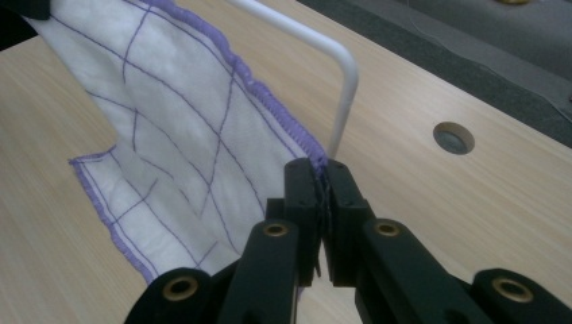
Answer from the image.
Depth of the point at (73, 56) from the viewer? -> The point at (73, 56) sits about 21.1 centimetres away.
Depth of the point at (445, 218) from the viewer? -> The point at (445, 218) sits about 30.0 centimetres away.
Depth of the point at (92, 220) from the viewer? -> The point at (92, 220) sits about 29.3 centimetres away.
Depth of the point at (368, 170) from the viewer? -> The point at (368, 170) sits about 32.8 centimetres away.
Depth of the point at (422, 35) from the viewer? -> The point at (422, 35) sits about 143.9 centimetres away.
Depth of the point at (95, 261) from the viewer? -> The point at (95, 261) sits about 27.3 centimetres away.
